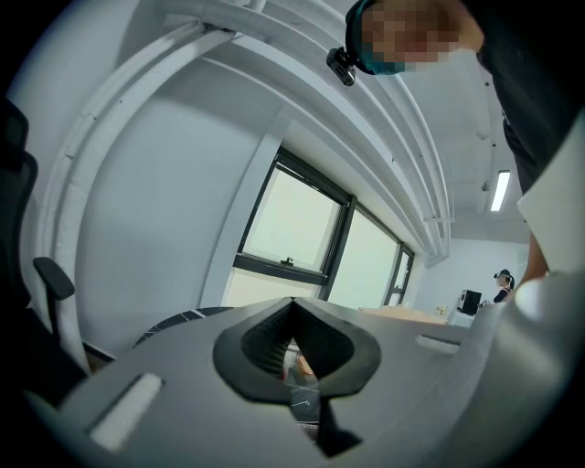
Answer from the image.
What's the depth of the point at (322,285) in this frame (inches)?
49.7 in

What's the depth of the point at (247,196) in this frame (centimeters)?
60.5 cm

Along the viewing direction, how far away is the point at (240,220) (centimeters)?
59.7 cm

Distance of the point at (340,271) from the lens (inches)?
55.3 in

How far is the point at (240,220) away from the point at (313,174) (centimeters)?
80.4 cm

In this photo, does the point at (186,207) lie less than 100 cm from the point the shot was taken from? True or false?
true

